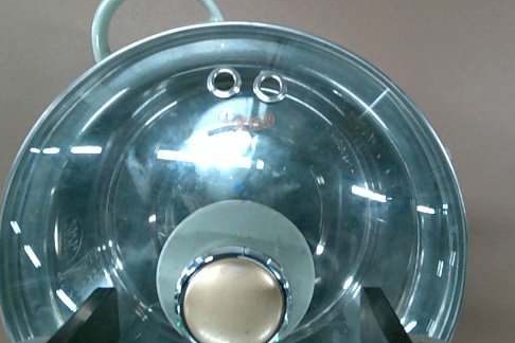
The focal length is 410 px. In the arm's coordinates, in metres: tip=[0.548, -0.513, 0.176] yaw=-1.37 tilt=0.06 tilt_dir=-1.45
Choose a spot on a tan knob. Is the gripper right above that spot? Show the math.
Tan knob: at (232, 307)
Going straight down, the gripper lands at: (240, 296)
Offset right in the image ≈ -0.003 m
Offset up in the image ≈ 0.002 m
Image right, in the arm's axes = (cos(yaw), sin(yaw)) = (cos(-1.37), sin(-1.37)) = (0.199, -0.980)
Image up, in the arm's axes = (-sin(yaw), cos(yaw)) = (0.980, 0.199)
Move = offset right × image right + offset up × image up = -0.003 × (0.199, -0.980) + 0.002 × (0.980, 0.199) = (0.001, 0.003) m
Goal = tip + move = (0.548, -0.513) + (0.001, 0.003) = (0.549, -0.510) m
Length of the move = √(0.001² + 0.003²) = 0.003 m
Lined up (within 0.02 m)? 0.003 < 0.02, so yes
